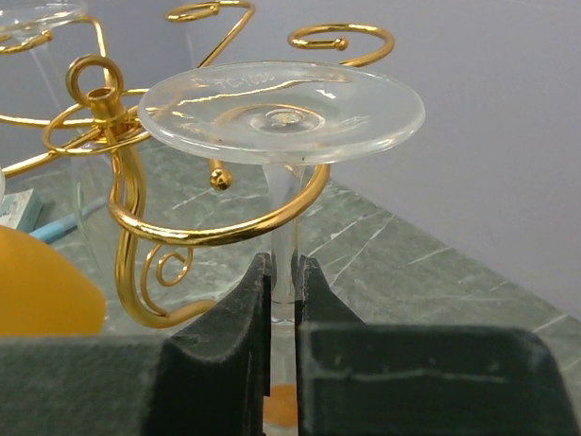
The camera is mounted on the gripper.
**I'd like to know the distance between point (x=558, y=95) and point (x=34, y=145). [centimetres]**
about 81.1 centimetres

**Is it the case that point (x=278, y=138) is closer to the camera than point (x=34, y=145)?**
yes

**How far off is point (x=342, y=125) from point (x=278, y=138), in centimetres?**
about 1.8 centimetres

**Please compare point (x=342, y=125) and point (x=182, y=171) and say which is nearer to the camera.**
point (x=342, y=125)

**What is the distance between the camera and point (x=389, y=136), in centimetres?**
about 9.7 centimetres

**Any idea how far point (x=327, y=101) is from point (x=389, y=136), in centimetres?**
about 2.6 centimetres

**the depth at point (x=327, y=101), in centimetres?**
about 11.5 centimetres

